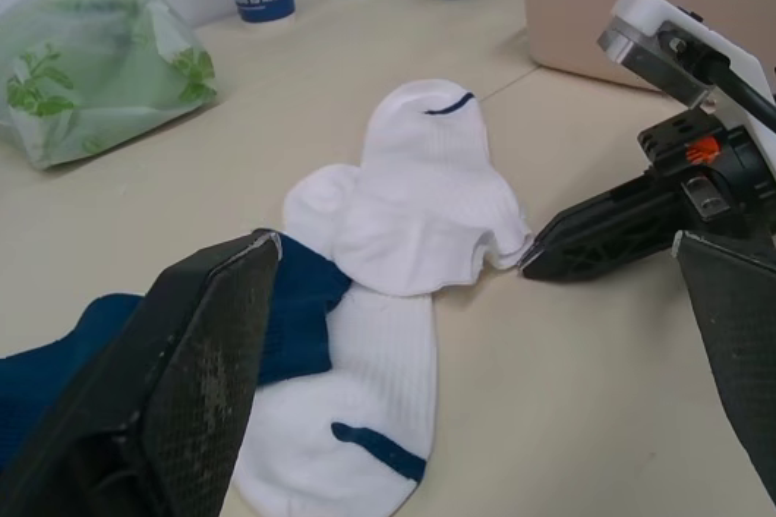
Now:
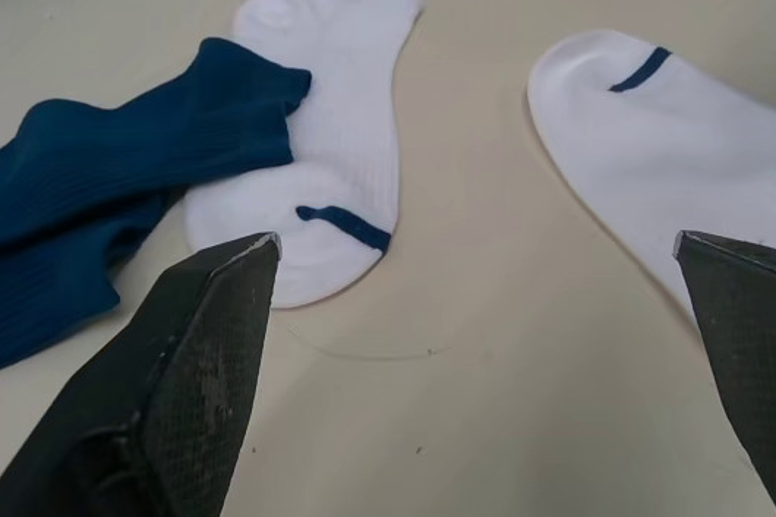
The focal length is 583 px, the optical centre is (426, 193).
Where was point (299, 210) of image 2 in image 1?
[334, 426]
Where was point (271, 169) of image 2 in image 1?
[309, 377]
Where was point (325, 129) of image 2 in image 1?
[365, 330]
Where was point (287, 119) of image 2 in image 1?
[328, 319]
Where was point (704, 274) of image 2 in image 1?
on the gripper
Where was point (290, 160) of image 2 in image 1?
[328, 367]
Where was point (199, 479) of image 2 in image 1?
on the gripper
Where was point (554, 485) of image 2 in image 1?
out of view
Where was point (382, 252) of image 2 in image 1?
[417, 482]
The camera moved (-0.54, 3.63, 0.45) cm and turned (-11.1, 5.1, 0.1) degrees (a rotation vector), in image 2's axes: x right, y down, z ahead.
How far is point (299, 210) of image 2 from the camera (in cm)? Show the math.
In image 1: (334, 426)
Lens distortion: small
Without the rotation = (334, 426) rotated by (11.1, -5.1, -0.1) degrees = (287, 306)
Shift in y = 306 - 210 = 96 px
Pixels from centre = 306 - 193 = 113 px
Depth = (focal length * move down - pixels from centre * move ahead) / shift = (583 * 3.63 - 113 * 0.45) / 96 = (2116.29 - 50.85) / 96 = 2065.44 / 96 = 21.5 cm
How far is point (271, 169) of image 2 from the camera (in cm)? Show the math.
In image 1: (309, 377)
Lens distortion: small
Without the rotation = (309, 377) rotated by (11.1, -5.1, -0.1) degrees = (260, 261)
Shift in y = 261 - 169 = 92 px
Pixels from centre = 261 - 193 = 68 px
Depth = (focal length * move down - pixels from centre * move ahead) / shift = (583 * 3.63 - 68 * 0.45) / 92 = (2116.29 - 30.6) / 92 = 2085.69 / 92 = 22.7 cm
